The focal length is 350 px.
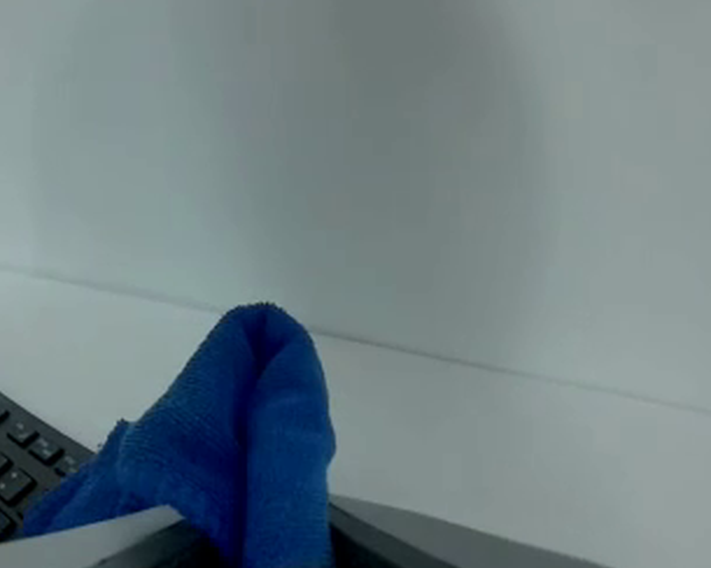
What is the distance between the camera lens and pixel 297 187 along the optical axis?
0.904ft

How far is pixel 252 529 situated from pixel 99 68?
1.311 feet

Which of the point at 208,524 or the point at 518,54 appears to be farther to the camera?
the point at 518,54

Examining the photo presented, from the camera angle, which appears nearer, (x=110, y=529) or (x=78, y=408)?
(x=110, y=529)

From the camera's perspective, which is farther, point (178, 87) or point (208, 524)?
point (178, 87)

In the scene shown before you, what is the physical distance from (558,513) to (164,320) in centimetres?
31.4

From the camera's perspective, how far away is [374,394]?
9.14 inches

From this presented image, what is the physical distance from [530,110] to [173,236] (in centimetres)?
31.3

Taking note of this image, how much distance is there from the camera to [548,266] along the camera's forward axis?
0.862 feet

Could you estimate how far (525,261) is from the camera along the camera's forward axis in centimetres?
26.5

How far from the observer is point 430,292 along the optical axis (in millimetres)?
283

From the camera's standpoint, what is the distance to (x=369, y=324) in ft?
0.977

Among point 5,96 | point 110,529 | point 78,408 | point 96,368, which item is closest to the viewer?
point 110,529

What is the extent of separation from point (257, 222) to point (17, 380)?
0.743 ft

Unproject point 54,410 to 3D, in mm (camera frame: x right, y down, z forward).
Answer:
(-181, 78, 158)

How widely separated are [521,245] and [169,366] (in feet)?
0.891

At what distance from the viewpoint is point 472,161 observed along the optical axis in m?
0.252

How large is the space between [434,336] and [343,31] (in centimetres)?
24.6

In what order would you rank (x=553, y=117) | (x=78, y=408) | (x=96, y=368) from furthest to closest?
(x=553, y=117) > (x=96, y=368) > (x=78, y=408)

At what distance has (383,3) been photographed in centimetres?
22.5

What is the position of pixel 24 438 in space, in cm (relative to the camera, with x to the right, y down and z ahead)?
(-15.4, 7.3, 11.1)

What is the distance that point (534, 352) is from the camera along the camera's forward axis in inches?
11.11

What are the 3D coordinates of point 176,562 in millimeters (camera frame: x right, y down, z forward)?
(-36, 60, 55)
